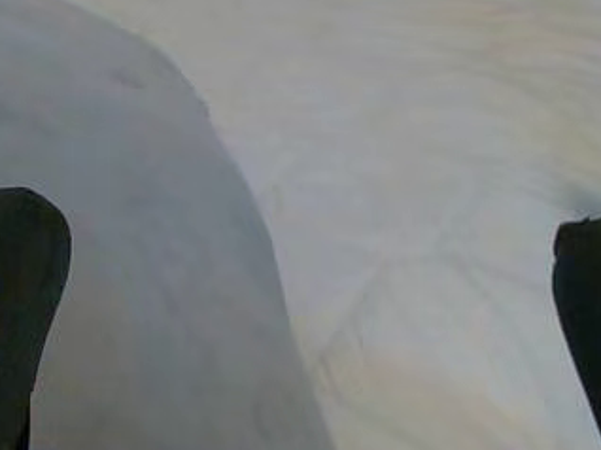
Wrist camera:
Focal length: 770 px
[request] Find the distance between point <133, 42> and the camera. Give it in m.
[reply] roughly 0.353 m
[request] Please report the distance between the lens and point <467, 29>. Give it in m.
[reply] roughly 0.652 m
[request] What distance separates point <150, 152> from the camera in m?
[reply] roughly 0.267 m
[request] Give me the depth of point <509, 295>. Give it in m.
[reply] roughly 0.407 m
